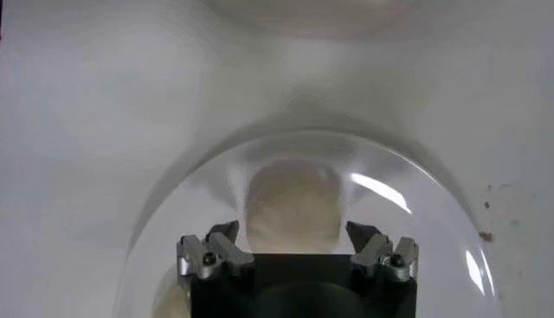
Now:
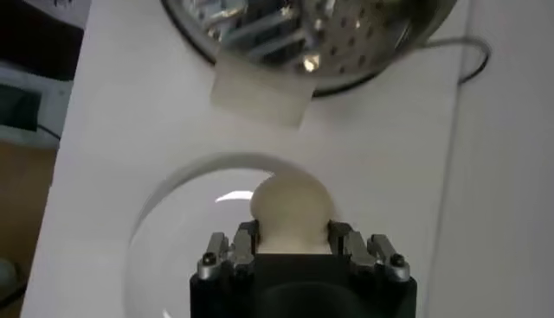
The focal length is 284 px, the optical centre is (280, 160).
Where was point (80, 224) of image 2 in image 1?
[45, 262]
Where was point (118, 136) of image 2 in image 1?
[84, 115]
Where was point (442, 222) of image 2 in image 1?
out of view
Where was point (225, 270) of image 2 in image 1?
on the gripper
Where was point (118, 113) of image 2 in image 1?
[79, 79]
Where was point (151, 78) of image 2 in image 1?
[124, 16]
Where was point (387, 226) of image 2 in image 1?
[543, 207]
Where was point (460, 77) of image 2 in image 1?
out of view
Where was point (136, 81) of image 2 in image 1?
[100, 25]
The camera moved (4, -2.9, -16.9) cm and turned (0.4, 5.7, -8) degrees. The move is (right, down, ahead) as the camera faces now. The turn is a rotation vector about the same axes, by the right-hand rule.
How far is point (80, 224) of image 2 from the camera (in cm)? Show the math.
In image 1: (45, 262)
Lens distortion: small
Corrected for the turn = (45, 262) rotated by (-0.4, -5.7, 8) degrees = (-22, 235)
Disparity in x = -22 - 80 = -102 px
Pixels from centre = -22 - 280 = -302 px
Depth = (focal length * move right - pixels from centre * move ahead) / disparity = (284 * 4 - (-302) * (-16.9)) / (-102) = (1136 - 5103.8) / (-102) = -3967.8 / (-102) = 38.9 cm
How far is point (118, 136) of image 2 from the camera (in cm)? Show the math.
In image 1: (84, 115)
Lens distortion: small
Corrected for the turn = (84, 115) rotated by (-0.4, -5.7, 8) degrees = (48, 83)
Disparity in x = 48 - 118 = -70 px
Pixels from centre = 48 - 280 = -232 px
Depth = (focal length * move right - pixels from centre * move ahead) / disparity = (284 * 4 - (-232) * (-16.9)) / (-70) = (1136 - 3920.8) / (-70) = -2784.8 / (-70) = 39.8 cm
